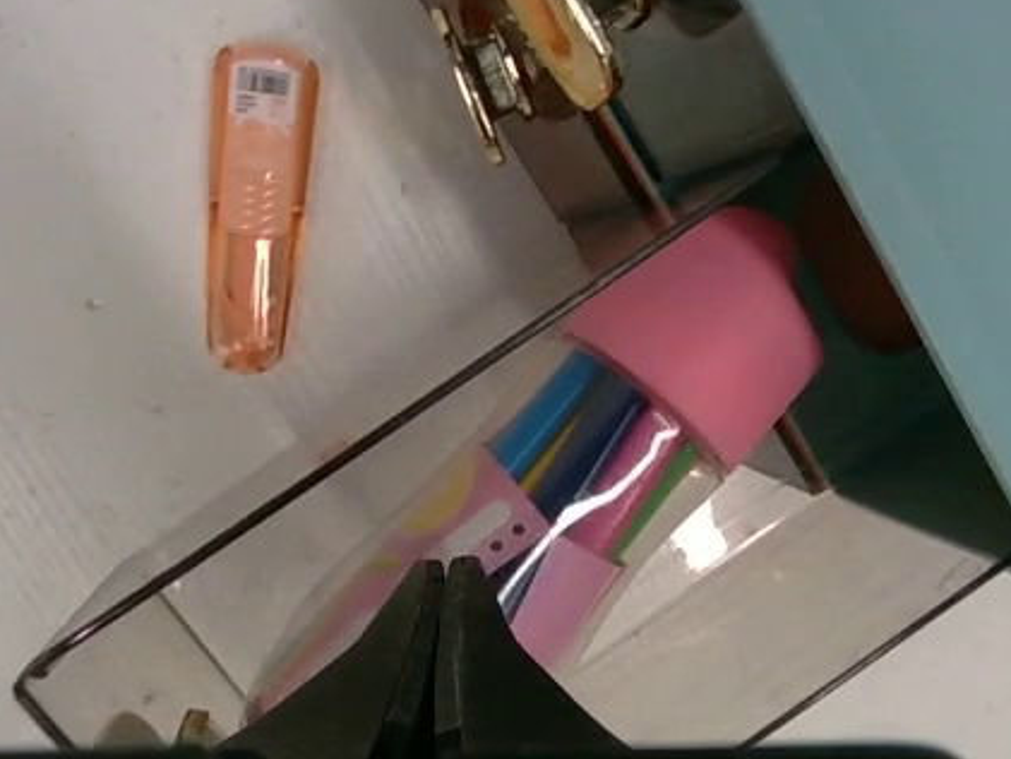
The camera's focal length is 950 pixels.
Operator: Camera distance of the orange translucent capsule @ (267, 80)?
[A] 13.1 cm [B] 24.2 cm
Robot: [B] 24.2 cm
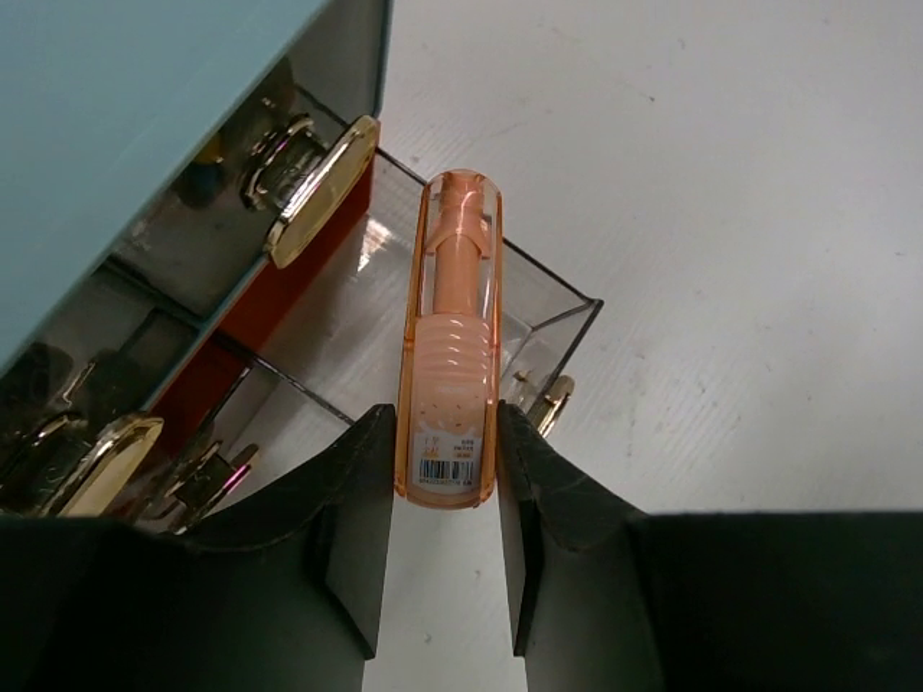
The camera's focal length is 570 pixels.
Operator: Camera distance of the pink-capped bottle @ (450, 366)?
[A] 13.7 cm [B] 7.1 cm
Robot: [A] 13.7 cm
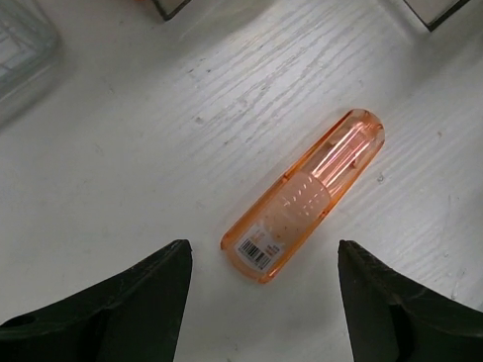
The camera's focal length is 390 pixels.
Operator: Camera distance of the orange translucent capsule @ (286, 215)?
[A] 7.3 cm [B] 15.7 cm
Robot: [B] 15.7 cm
